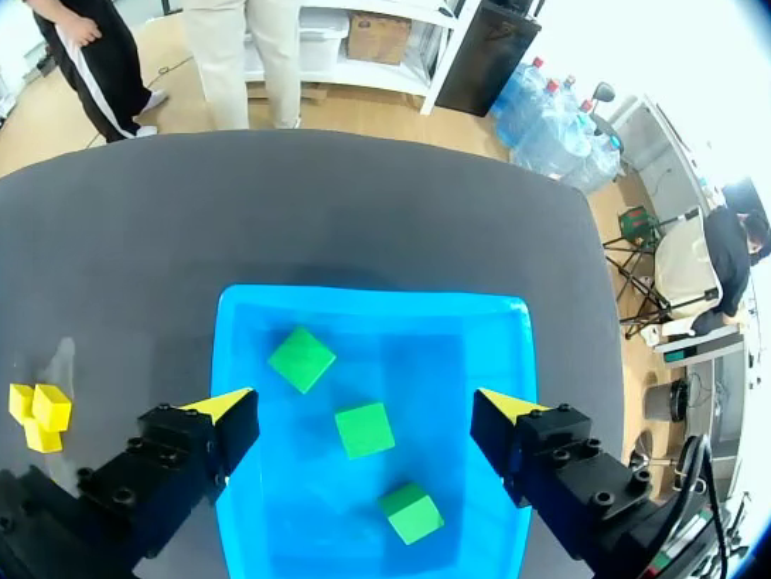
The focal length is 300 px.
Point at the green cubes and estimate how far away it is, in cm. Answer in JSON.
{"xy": [302, 358], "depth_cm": 16.9}
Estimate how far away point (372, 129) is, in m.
1.172
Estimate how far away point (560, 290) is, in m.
0.257
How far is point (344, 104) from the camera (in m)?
1.191
